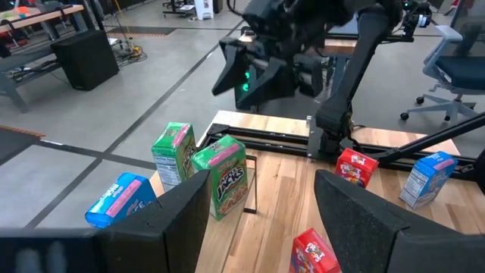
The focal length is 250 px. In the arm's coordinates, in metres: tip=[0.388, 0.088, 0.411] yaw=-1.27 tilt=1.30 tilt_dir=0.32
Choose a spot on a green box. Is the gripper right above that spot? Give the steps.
Green box: pixel (221, 158)
Spot straight below the gripper: below the picture
Error right in the picture ≈ -0.052 m
Error up in the picture ≈ 0.186 m
Picture right, in the arm's axes = (cos(yaw), sin(yaw)) = (cos(-1.27), sin(-1.27)) = (0.296, -0.955)
Picture up, in the arm's axes = (-sin(yaw), cos(yaw)) = (0.955, 0.296)
Move = error right × picture right + error up × picture up = -0.052 × (0.296, -0.955) + 0.186 × (0.955, 0.296) = (0.162, 0.105) m
Target = tip + move = (0.388, 0.088) + (0.162, 0.105) = (0.550, 0.193) m
Distance to move = √(0.162² + 0.105²) = 0.193 m
Lined up (within 0.02 m)? 0.193 ≥ 0.02, so no
